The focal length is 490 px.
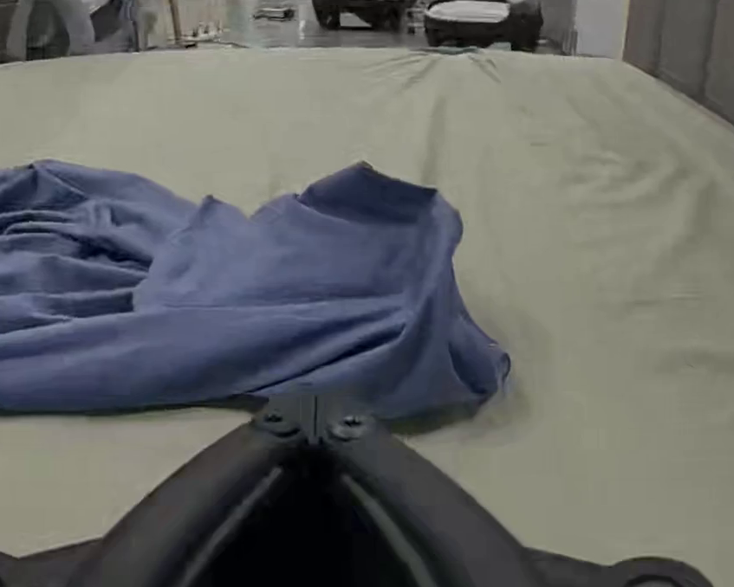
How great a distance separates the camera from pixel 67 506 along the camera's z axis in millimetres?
212

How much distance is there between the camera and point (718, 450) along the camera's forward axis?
0.246 meters

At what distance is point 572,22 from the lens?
99.95 inches

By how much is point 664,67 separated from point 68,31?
4.623 feet

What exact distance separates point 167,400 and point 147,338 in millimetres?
37

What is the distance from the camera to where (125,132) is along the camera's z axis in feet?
1.860

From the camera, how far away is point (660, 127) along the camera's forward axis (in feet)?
2.059

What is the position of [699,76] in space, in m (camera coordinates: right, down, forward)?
(0.612, -0.346, 0.701)

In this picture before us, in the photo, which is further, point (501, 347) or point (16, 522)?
point (501, 347)

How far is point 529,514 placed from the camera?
23.1 cm

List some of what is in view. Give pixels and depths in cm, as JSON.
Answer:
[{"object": "bed", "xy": [570, 225], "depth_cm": 42.9}, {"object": "blue shirt", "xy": [121, 298], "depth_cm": 30.8}]

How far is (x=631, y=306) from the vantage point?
1.135 ft

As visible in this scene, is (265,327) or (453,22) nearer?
(265,327)

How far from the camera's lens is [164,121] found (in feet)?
1.959

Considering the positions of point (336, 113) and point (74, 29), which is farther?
point (74, 29)

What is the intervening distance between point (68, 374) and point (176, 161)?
0.328 m

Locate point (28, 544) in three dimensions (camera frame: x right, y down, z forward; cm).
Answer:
(-15.9, 13.6, 19.1)

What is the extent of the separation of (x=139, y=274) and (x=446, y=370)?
0.712 ft
